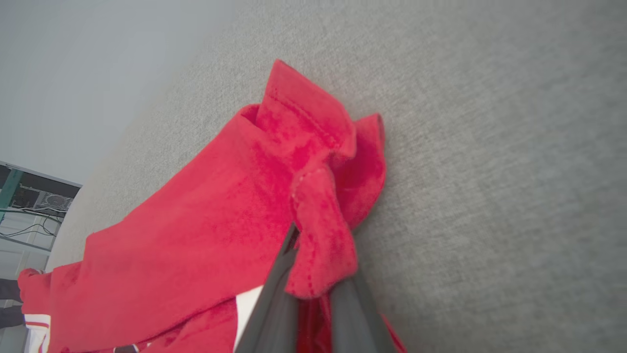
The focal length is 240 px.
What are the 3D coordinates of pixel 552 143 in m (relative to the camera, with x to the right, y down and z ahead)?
(0.067, -0.015, 0.064)

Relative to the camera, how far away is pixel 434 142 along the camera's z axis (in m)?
0.08

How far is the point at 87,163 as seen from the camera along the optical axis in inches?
31.03

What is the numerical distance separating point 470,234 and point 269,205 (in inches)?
3.00

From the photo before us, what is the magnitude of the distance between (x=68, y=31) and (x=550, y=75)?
79.5 cm

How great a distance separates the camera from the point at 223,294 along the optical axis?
0.340ft

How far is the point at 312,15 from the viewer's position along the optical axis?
0.14 m

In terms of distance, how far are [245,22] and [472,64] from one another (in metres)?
0.20

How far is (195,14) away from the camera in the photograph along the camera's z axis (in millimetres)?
509

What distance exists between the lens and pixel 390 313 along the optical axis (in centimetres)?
7.6

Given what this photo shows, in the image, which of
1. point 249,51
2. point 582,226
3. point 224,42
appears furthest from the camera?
point 224,42

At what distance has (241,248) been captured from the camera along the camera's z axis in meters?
0.11

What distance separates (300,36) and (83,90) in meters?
0.76

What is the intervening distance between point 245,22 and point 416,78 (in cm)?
18.6

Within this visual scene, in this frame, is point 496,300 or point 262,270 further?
point 262,270

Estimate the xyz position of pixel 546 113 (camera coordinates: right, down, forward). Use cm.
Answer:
(6.7, -2.4, 6.7)

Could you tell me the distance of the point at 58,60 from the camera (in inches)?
20.69

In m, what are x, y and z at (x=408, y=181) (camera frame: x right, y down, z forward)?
(0.033, -0.005, 0.083)

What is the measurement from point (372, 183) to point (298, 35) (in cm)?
11.4

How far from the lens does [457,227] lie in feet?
0.24

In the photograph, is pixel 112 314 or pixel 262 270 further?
pixel 112 314

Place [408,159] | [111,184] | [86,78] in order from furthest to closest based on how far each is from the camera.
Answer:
[86,78] > [111,184] > [408,159]
